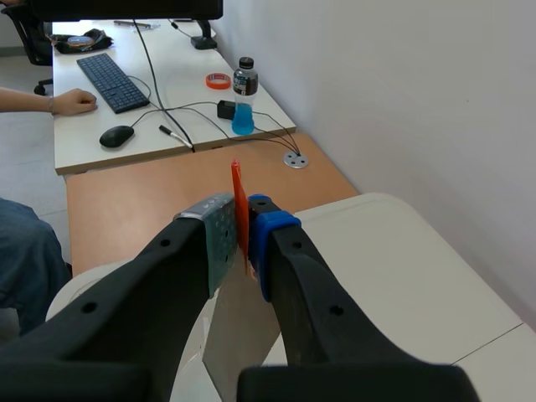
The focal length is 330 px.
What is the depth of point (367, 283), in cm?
44.5
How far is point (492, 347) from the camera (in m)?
0.398
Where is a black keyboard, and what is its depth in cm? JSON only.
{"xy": [111, 82], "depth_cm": 110.7}
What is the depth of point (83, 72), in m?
1.157
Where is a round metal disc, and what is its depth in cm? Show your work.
Location: (295, 159)
Edge pixels: (283, 157), (307, 163)
Span in the image = sqrt((307 - 283)^2 + (163 - 157)^2) = 25 px
Actual span: about 7.3 cm
Depth = focal length * actual span / span in the image = 330 * 7.3 / 25 = 96.4 cm
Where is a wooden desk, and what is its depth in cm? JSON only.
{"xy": [141, 188], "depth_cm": 81.5}
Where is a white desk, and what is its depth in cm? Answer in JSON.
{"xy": [176, 67], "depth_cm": 125.5}
